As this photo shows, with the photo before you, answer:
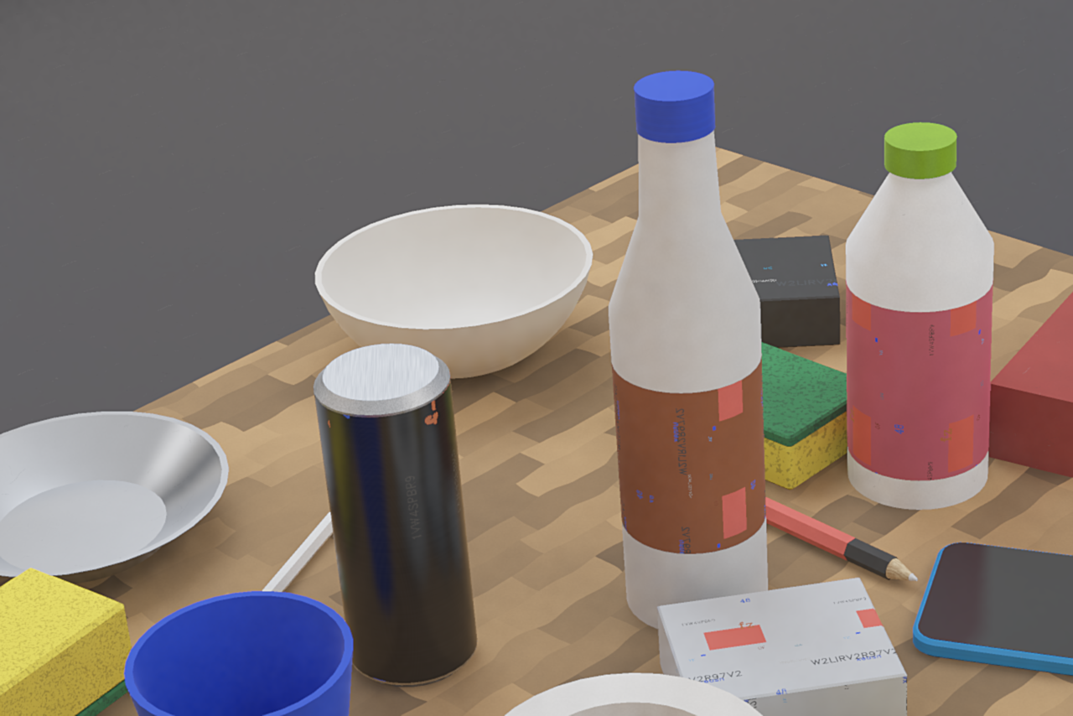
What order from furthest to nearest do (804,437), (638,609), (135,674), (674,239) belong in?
(804,437) → (638,609) → (674,239) → (135,674)

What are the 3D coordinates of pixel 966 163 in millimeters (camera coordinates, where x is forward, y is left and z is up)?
(2829, -533, 242)

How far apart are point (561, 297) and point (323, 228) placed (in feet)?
5.605

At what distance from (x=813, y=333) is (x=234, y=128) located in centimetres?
204.8

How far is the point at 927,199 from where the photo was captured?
3.146 feet

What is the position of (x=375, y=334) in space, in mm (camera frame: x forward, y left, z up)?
(1109, 78, 12)

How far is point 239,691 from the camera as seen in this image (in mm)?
865

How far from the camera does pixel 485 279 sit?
1.212 m

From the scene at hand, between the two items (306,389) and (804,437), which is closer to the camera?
(804,437)

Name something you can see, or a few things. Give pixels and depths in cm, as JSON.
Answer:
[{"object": "box", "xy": [789, 651], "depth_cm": 87.9}]

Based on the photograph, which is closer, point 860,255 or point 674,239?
point 674,239

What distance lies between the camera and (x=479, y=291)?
1.211 metres

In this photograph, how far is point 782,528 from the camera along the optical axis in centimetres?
100.3

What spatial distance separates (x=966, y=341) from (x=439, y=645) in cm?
26.2

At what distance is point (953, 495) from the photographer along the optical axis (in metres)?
1.012

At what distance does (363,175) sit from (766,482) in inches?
76.19

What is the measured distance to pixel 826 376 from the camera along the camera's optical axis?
3.495ft

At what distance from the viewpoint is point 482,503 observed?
41.12 inches
